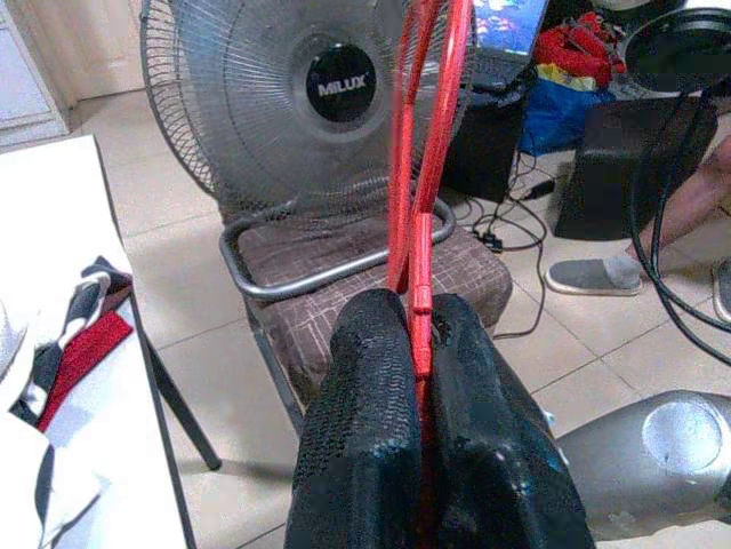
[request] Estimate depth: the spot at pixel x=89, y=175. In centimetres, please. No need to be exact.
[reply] 48 cm, roughly.
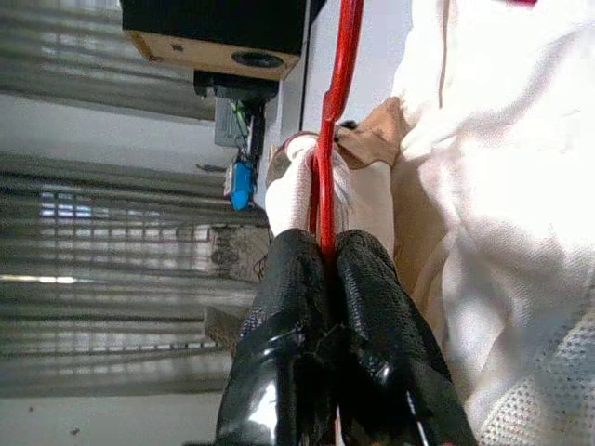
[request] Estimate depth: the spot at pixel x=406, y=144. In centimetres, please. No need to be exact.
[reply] 22 cm, roughly.
